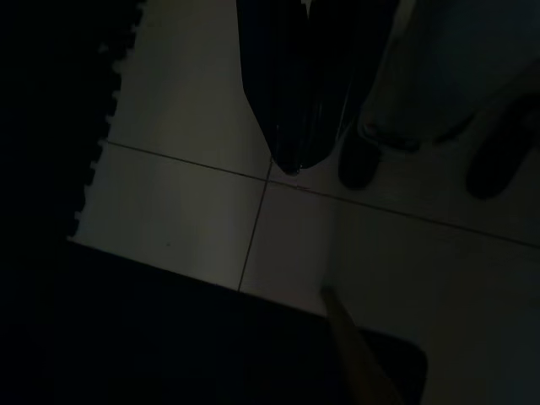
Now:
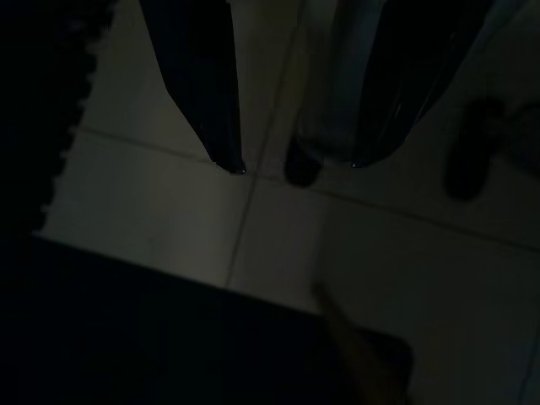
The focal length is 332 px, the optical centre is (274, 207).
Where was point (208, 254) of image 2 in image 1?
[222, 257]
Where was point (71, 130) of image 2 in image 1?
[100, 142]
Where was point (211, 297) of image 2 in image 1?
[225, 299]
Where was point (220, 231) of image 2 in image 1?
[233, 235]
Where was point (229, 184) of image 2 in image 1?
[241, 190]
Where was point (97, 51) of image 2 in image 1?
[122, 71]
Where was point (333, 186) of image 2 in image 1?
[342, 191]
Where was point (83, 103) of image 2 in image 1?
[109, 119]
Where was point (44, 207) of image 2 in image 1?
[77, 214]
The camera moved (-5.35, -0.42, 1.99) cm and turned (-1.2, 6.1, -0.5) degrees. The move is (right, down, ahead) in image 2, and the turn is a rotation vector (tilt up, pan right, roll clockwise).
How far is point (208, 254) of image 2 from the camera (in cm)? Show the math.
Same point in image 1: (222, 257)
Lens distortion: small
With the camera's turn undone = (222, 257) rotated by (1.2, -6.1, 0.5) degrees = (185, 250)
Shift in x = 185 - 208 = -23 px
Pixels from centre = 185 - 274 = -89 px
Depth = (focal length * move right - pixels from centre * move ahead) / shift = (332 * (-5.35) - (-89) * 1.99) / (-23) = (-1776.2 - (-177.11)) / (-23) = -1599.09 / (-23) = 69.5 cm
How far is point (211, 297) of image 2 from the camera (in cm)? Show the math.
Same point in image 1: (225, 299)
Lens distortion: small
With the camera's turn undone = (225, 299) rotated by (1.2, -6.1, 0.5) degrees = (188, 293)
Shift in x = 188 - 211 = -23 px
Pixels from centre = 188 - 274 = -86 px
Depth = (focal length * move right - pixels from centre * move ahead) / shift = (332 * (-5.35) - (-86) * 1.99) / (-23) = (-1776.2 - (-171.14)) / (-23) = -1605.06 / (-23) = 69.8 cm
